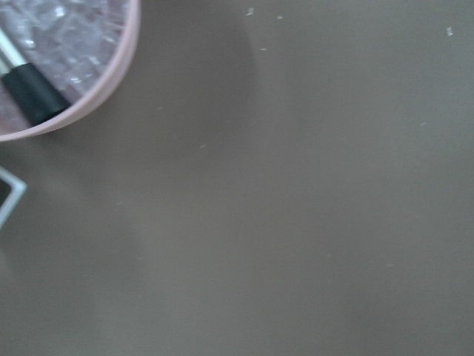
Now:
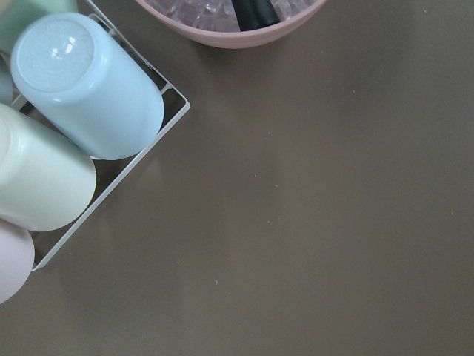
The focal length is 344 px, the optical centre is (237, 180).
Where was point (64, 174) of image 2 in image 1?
out of view
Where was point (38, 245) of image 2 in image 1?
out of view
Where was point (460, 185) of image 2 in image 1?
[398, 186]
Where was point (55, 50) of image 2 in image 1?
out of view
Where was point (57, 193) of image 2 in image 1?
out of view
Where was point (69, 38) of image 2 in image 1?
out of view
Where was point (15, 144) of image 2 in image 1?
out of view
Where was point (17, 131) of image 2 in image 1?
out of view
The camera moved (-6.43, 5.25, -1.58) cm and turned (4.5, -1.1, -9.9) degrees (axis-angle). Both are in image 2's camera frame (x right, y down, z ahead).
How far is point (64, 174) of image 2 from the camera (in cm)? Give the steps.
In image 1: out of view, so can't triangulate
Estimated depth: about 23.0 cm
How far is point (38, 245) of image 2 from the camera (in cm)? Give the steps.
In image 1: out of view, so can't triangulate
Estimated depth: about 34.7 cm
